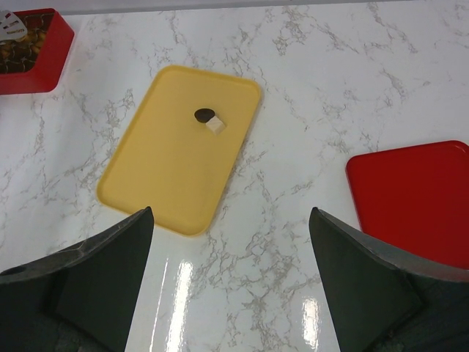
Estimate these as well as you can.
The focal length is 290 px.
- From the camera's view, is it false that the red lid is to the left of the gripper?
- Yes.
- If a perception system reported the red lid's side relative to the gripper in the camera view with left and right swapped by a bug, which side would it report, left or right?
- Left.
